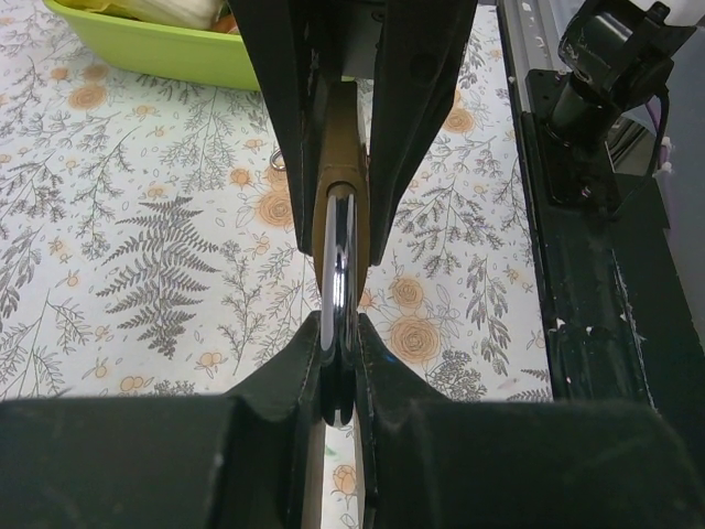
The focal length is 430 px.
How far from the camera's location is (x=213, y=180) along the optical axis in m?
0.419

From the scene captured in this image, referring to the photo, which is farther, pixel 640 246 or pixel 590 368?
pixel 640 246

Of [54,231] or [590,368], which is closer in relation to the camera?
[590,368]

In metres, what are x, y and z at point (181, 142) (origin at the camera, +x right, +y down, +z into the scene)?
(-0.167, -0.129, 0.441)

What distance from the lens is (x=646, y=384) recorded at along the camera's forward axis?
33.8 cm

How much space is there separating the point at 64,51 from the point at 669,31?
24.02 inches

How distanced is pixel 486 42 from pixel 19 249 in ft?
1.845

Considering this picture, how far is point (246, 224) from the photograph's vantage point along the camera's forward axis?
39.6cm

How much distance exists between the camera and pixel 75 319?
346 mm

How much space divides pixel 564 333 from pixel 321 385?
324mm

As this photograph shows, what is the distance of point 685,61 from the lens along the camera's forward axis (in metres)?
0.541

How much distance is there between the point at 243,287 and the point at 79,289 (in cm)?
13.7

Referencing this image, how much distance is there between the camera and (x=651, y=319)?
36.4 cm

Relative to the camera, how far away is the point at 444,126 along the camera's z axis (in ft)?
1.533

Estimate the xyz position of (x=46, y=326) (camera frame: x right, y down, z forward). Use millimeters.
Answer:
(-238, 47, 342)

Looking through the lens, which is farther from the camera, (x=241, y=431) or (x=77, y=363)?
(x=77, y=363)

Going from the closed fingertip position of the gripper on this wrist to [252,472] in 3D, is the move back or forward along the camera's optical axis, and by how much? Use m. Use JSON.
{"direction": "back", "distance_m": 0.103}

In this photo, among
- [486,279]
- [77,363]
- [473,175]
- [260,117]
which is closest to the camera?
[77,363]

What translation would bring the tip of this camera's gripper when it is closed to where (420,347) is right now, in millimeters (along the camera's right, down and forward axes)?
(62, 45, 196)

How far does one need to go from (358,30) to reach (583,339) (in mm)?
315

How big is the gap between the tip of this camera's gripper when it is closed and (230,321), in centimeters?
22.2

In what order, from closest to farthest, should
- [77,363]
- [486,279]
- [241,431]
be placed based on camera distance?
[241,431]
[77,363]
[486,279]

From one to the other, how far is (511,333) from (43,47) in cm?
60.3

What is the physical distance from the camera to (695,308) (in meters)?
0.373

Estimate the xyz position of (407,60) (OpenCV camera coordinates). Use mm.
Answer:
(18, -60, 123)

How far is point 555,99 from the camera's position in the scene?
1.478 ft

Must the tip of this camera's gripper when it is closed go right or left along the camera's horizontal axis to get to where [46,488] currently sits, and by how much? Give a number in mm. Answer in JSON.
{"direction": "left", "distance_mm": 19}
